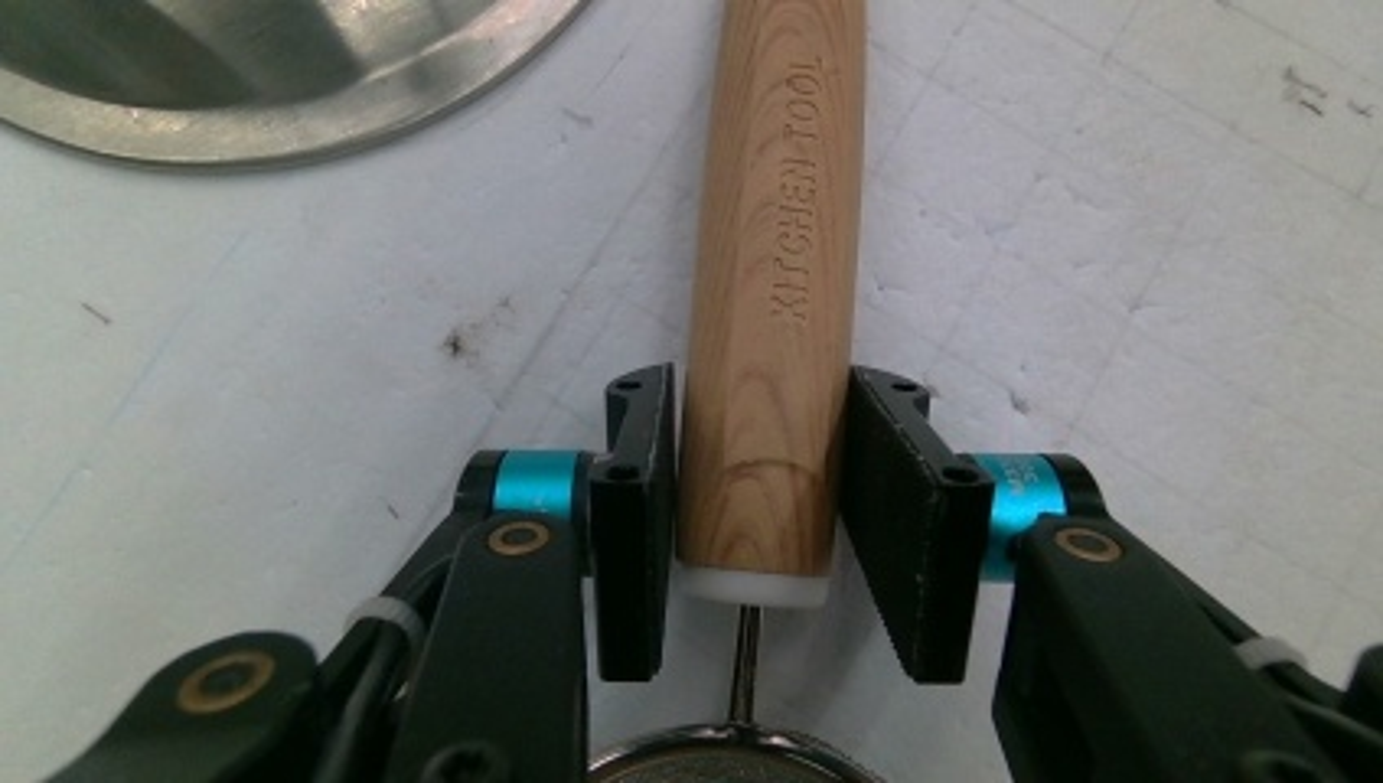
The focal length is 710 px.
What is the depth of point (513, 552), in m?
0.065
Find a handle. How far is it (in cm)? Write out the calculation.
Pixel: (781, 200)
Edge pixels: (697, 293), (853, 306)
Size in pixels = sqrt((853 - 697)**2 + (306 - 293)**2) = 157 px
Real size ~ 1.9 cm
Distance = focal length * real size / size in pixels = 710 * 1.9 / 157 = 8.6 cm
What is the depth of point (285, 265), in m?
0.112
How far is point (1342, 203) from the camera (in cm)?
11.8
